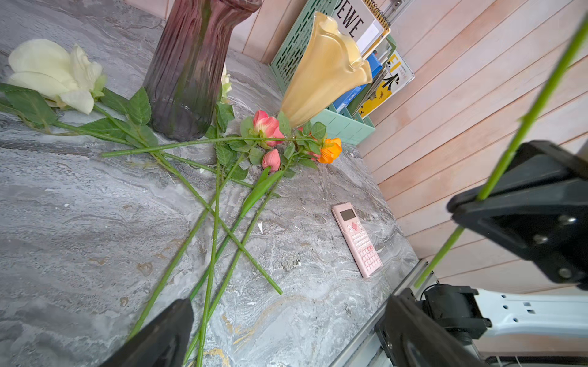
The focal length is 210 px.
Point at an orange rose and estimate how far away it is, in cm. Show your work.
Position in the image: (331, 149)
Endpoints: (328, 163), (333, 139)
Size in the image = √((333 − 328)² + (163 − 139)²) = 25 px
Real size ≈ 6.1 cm
Depth = focal length × real size ÷ size in the image = 210 × 6.1 ÷ 25 = 51.2 cm
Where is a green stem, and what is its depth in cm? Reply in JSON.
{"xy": [158, 148], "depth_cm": 29.0}
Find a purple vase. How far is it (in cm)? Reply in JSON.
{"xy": [184, 73], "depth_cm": 25.8}
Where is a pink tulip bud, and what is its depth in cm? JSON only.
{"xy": [270, 161], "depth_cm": 40.2}
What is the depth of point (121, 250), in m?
0.229
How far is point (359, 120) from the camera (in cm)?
69.4
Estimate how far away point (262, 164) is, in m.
0.424
